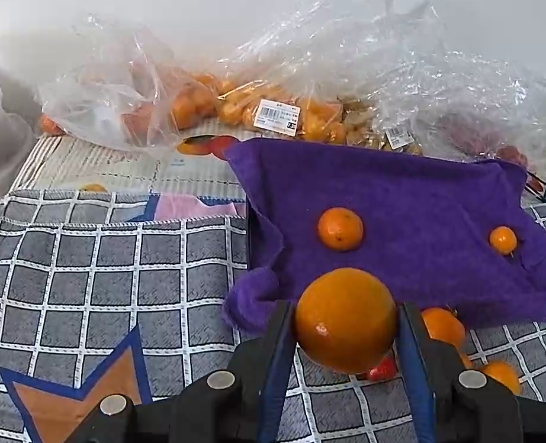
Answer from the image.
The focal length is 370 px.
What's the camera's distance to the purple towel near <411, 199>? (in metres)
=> 0.400 m.
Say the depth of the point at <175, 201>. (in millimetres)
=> 358 mm.
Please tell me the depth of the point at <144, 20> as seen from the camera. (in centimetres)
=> 42.9 cm.
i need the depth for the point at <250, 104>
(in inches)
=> 17.5 in.
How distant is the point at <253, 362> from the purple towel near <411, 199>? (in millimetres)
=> 359 mm.
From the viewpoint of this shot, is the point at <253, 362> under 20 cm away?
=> Yes.
